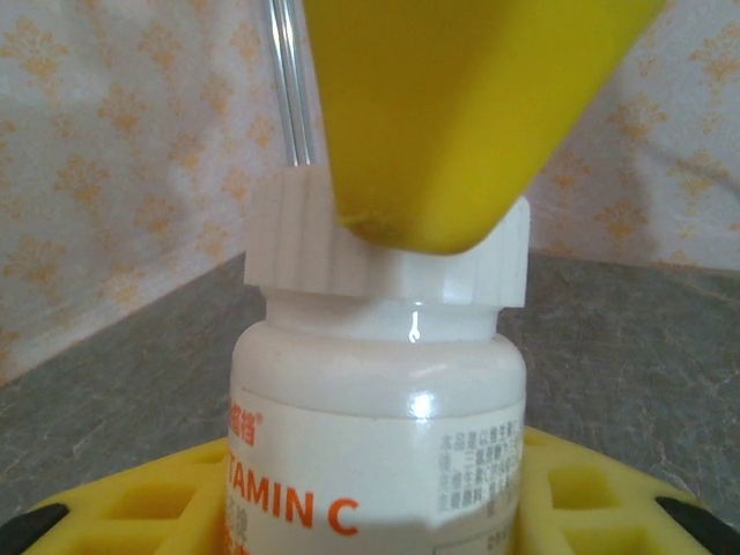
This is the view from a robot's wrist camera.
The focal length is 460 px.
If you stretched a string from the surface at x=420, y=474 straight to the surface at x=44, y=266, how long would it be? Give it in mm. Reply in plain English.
The actual distance between the surface at x=420, y=474 and the surface at x=44, y=266 is close to 528 millimeters.
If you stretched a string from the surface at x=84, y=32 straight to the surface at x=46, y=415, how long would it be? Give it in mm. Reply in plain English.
The actual distance between the surface at x=84, y=32 and the surface at x=46, y=415 is close to 379 millimeters.
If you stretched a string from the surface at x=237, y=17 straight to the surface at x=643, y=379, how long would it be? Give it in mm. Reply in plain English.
The actual distance between the surface at x=237, y=17 and the surface at x=643, y=379 is close to 655 millimeters.
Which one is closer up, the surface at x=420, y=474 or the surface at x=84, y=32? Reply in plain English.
In this photo, of the surface at x=420, y=474 and the surface at x=84, y=32, the one closer to the camera is the surface at x=420, y=474.
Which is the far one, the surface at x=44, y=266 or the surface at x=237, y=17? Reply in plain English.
Of the surface at x=44, y=266 and the surface at x=237, y=17, the one with the larger depth is the surface at x=237, y=17.
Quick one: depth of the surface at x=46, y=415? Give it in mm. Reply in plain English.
The range from the camera to the surface at x=46, y=415 is 385 millimeters.
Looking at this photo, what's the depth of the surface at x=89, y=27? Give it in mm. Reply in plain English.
The surface at x=89, y=27 has a depth from the camera of 467 millimeters.
